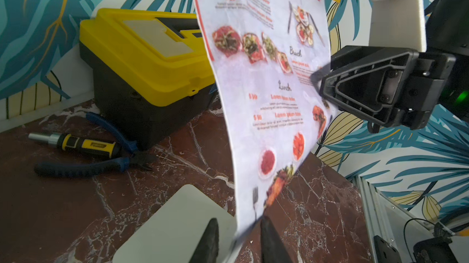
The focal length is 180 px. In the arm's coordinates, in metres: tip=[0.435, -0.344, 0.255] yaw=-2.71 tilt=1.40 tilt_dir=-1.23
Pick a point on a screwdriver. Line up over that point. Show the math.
Screwdriver: at (76, 142)
Spot straight below the gripper: (239, 223)
Gap right in the picture ~ -0.182 m
Gap up in the picture ~ 0.162 m
Picture right, in the arm's axes = (cos(yaw), sin(yaw)) = (cos(-2.71), sin(-2.71)) = (-0.908, -0.418)
Picture up, in the arm's axes = (-sin(yaw), cos(yaw)) = (0.418, -0.908)
Move = gap right * picture right + gap up * picture up = -0.182 * (-0.908, -0.418) + 0.162 * (0.418, -0.908) = (0.233, -0.071) m
Goal = tip + move = (0.435, -0.344) + (0.233, -0.071) = (0.668, -0.415) m
Distance to move = sqrt(0.233**2 + (-0.071)**2) = 0.244 m
Lined up before the move (within 0.02 m)? 0.244 >= 0.02, so no
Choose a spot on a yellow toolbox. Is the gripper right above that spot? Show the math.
Yellow toolbox: at (147, 50)
Spot straight below the gripper: (239, 223)
Gap right in the picture ~ -0.121 m
Gap up in the picture ~ 0.215 m
Picture right, in the arm's axes = (cos(yaw), sin(yaw)) = (cos(-2.71), sin(-2.71)) = (-0.908, -0.418)
Picture up, in the arm's axes = (-sin(yaw), cos(yaw)) = (0.418, -0.908)
Move = gap right * picture right + gap up * picture up = -0.121 * (-0.908, -0.418) + 0.215 * (0.418, -0.908) = (0.200, -0.145) m
Goal = tip + move = (0.435, -0.344) + (0.200, -0.145) = (0.635, -0.489) m
Distance to move = sqrt(0.200**2 + (-0.145)**2) = 0.247 m
Lined up (within 0.02 m)? 0.247 >= 0.02, so no
